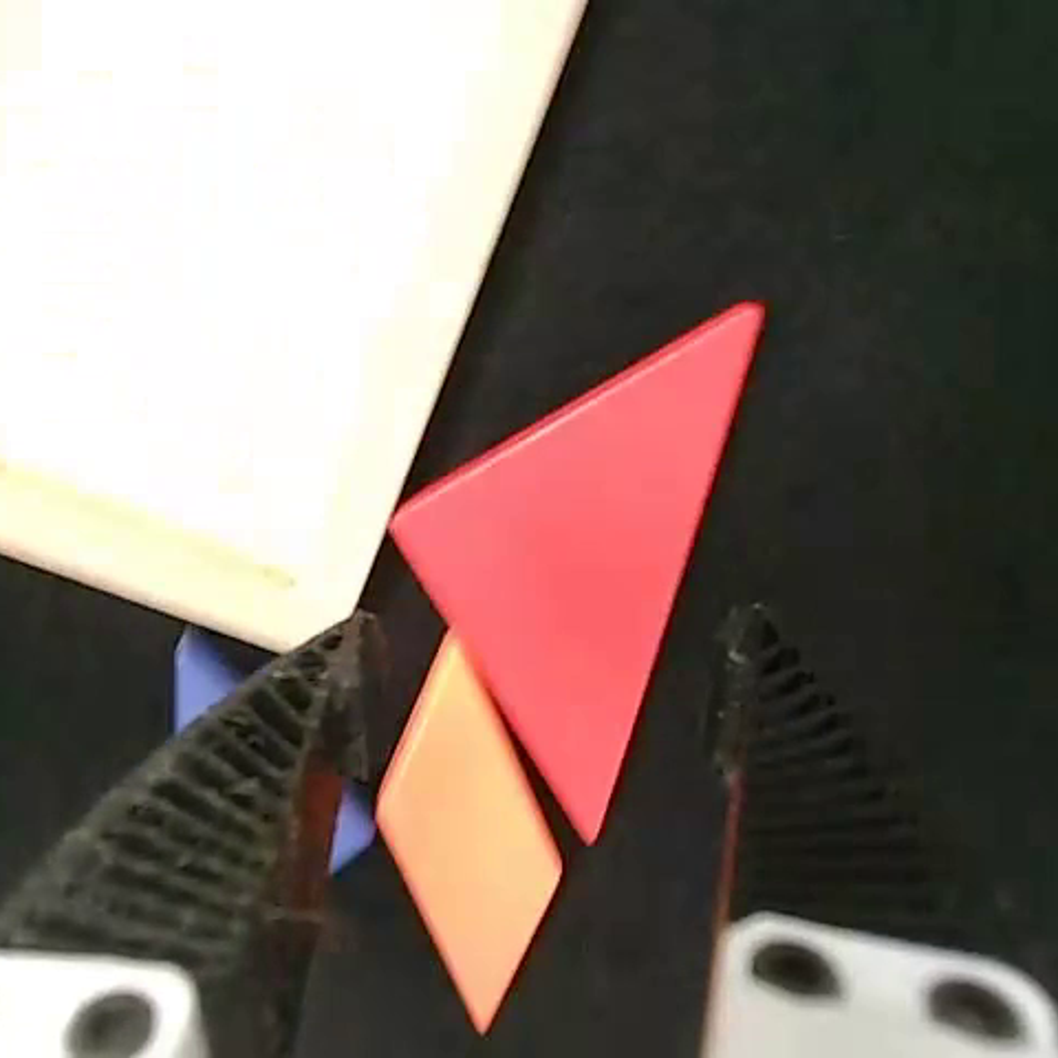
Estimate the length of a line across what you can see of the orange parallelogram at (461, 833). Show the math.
True size: about 2.6 cm
Endpoints: (398, 864), (535, 798)
Size in pixels = sqrt((535 - 398)^2 + (864 - 798)^2) = 152 px
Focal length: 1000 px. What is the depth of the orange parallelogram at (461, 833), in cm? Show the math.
Distance = focal length * true size / size in pixels = 1000 * 2.6 / 152 = 17.1 cm
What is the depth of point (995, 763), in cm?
18.4
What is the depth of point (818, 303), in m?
0.165
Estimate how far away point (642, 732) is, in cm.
17.9
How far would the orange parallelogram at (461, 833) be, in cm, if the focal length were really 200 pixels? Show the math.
Distance = focal length * true size / size in pixels = 200 * 2.6 / 152 = 3.4 cm
